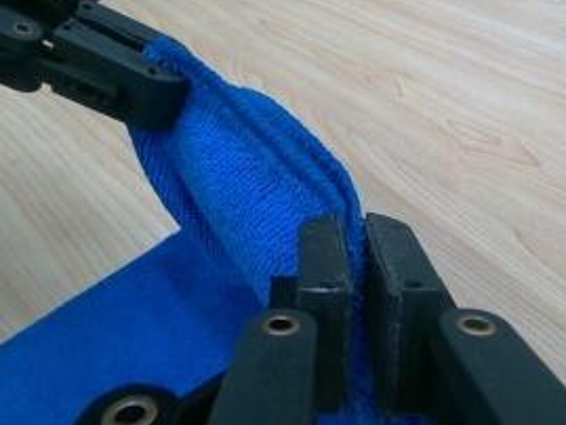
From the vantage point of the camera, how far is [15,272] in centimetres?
25.5

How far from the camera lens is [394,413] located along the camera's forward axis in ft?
0.249

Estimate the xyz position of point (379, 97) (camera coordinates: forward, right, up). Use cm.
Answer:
(30.5, 6.5, 7.7)

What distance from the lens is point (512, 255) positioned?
21.6 centimetres

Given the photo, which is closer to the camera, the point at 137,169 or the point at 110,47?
the point at 110,47

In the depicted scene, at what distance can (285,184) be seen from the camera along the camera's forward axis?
112 millimetres

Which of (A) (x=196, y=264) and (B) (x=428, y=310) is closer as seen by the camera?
(B) (x=428, y=310)

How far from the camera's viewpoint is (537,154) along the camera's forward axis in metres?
0.254

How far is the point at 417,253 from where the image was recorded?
0.280 ft

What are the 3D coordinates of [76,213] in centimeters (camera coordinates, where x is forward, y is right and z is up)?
(27.7, -12.1, -0.1)

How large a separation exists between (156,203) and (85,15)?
0.440 ft

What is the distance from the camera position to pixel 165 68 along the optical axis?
0.484ft

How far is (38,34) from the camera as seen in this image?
5.36 inches

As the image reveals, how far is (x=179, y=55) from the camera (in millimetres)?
148

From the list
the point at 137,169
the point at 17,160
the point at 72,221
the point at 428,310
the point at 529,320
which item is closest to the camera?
the point at 428,310

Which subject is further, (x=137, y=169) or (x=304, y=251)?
(x=137, y=169)

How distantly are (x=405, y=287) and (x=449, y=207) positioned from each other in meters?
0.180

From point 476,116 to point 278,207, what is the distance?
21.8cm

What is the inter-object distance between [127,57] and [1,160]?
225 millimetres

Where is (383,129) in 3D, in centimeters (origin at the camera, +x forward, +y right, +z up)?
(28.6, 6.4, 5.2)

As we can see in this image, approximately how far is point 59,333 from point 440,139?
0.759 ft

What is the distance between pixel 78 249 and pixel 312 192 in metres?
0.195

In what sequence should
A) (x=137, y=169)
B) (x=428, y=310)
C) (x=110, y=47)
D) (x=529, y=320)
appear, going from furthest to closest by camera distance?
(x=137, y=169), (x=529, y=320), (x=110, y=47), (x=428, y=310)
